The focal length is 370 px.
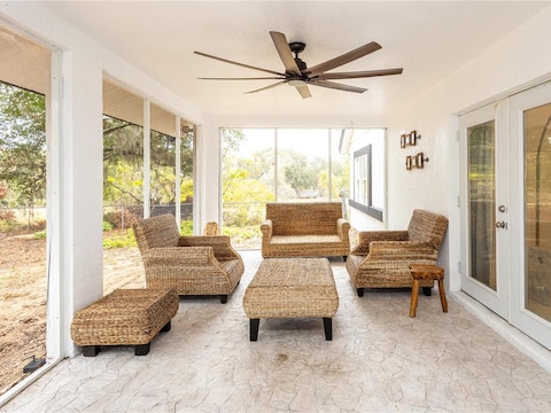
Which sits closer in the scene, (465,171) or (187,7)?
(187,7)

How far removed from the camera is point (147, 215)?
4.26 metres

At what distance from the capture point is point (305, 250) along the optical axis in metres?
5.36

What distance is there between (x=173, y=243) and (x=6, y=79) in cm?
229

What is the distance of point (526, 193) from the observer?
2699 mm

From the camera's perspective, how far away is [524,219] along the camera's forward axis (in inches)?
108

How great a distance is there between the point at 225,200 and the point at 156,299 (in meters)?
4.00

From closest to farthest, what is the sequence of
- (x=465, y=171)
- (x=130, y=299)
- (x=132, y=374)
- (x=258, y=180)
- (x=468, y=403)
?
(x=468, y=403)
(x=132, y=374)
(x=130, y=299)
(x=465, y=171)
(x=258, y=180)

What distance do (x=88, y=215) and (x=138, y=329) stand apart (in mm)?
1012

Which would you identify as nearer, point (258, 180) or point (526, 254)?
point (526, 254)

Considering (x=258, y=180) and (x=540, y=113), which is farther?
(x=258, y=180)

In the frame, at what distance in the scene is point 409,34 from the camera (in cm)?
284

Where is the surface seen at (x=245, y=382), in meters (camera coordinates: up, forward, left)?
(-1.09, 2.30, 0.18)

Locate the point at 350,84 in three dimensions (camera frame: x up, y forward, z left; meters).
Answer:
(1.51, 4.47, -0.93)

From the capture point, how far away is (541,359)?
231 cm

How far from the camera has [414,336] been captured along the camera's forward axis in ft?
9.35

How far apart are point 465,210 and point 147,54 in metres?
3.48

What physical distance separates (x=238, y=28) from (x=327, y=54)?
0.92 m

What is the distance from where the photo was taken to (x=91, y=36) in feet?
9.93

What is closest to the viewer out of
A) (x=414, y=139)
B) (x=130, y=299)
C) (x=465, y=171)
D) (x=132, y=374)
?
(x=132, y=374)

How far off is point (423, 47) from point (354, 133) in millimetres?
6142

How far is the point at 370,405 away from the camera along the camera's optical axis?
6.50 ft

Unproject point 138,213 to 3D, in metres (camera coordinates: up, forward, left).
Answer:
(-0.08, 4.08, 1.45)
